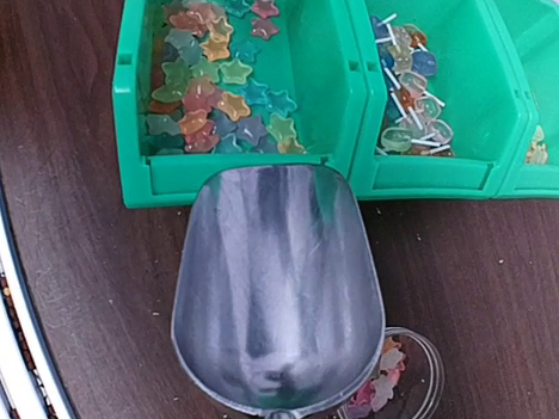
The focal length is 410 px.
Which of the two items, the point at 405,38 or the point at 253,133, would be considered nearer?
the point at 253,133

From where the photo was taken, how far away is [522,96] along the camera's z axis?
0.750 ft

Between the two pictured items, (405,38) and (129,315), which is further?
(405,38)

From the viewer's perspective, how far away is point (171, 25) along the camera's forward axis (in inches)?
10.26

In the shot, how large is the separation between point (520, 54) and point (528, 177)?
156 millimetres

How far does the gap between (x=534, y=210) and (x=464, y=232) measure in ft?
0.413

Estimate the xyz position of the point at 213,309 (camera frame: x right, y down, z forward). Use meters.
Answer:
(-0.017, 0.026, 0.104)

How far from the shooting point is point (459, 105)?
282 mm

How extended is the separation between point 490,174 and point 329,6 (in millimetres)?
150

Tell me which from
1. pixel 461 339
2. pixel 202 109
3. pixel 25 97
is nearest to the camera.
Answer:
pixel 202 109

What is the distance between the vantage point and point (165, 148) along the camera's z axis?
0.234 m

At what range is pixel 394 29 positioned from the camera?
29.9cm

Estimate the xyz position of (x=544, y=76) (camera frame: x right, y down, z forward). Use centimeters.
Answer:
(24.8, -12.6, 31.2)

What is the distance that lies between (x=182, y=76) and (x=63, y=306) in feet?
0.591

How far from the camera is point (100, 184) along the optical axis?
28.1 centimetres

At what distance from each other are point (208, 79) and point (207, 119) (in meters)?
0.031

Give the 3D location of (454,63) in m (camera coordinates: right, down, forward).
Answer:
(0.137, -0.115, 0.284)

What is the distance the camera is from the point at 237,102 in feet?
0.861

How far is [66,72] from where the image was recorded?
288mm

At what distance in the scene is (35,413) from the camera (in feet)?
0.762

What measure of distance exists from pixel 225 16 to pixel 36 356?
0.935ft

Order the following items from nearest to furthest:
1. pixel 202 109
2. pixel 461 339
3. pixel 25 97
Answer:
1. pixel 202 109
2. pixel 25 97
3. pixel 461 339

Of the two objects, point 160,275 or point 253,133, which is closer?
point 253,133
